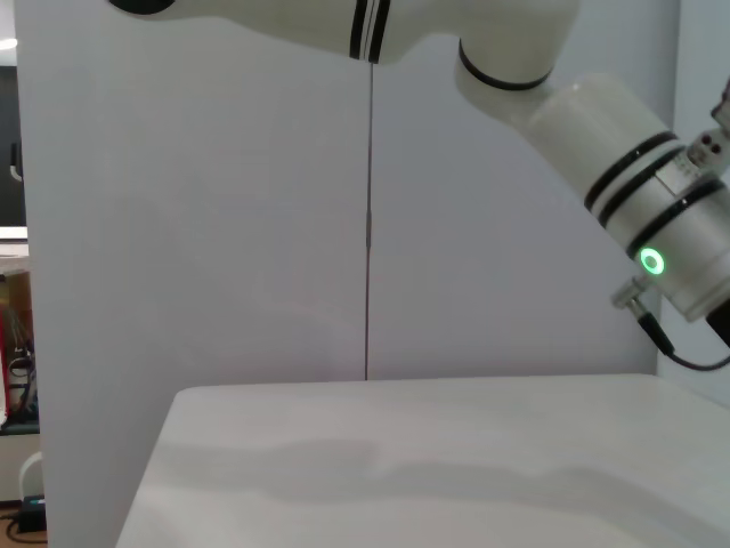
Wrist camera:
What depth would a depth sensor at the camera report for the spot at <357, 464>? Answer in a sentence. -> The photo places the spot at <357, 464> at a depth of 59.3 cm.
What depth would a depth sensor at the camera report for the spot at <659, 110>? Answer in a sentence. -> The photo places the spot at <659, 110> at a depth of 83.7 cm.
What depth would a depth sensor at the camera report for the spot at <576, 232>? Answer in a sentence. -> The photo places the spot at <576, 232> at a depth of 85.9 cm.
